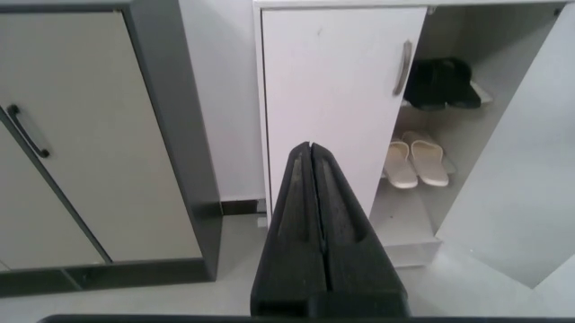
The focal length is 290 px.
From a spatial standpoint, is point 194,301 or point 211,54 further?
point 194,301

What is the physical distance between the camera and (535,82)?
50.5cm

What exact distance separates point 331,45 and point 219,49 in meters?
0.35

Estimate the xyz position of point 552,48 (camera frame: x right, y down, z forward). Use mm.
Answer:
(420, -186, 470)

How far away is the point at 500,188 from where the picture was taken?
642mm

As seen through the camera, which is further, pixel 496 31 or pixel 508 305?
pixel 508 305

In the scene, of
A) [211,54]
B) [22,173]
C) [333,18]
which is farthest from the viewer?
[211,54]

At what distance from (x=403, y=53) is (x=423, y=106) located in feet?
0.49

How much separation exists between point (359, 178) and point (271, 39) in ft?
1.13

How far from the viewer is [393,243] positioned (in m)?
0.83

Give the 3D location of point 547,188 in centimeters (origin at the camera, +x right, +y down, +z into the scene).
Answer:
(51.6, 4.7, 58.5)

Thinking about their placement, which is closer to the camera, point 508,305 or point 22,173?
point 22,173

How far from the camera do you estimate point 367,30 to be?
1.404 ft

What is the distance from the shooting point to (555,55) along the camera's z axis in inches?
18.60

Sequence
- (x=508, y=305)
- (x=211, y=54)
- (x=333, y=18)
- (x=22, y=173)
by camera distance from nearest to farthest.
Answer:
1. (x=333, y=18)
2. (x=22, y=173)
3. (x=211, y=54)
4. (x=508, y=305)

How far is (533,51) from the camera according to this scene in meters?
0.49

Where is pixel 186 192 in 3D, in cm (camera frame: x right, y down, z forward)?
(-21.2, 5.8, 62.4)

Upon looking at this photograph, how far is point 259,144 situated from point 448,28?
1.849 ft

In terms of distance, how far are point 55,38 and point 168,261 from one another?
1.901 ft

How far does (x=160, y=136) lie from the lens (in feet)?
1.70

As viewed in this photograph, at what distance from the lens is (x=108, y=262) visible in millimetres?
783

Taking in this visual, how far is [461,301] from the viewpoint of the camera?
2.834ft

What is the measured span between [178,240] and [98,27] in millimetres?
500
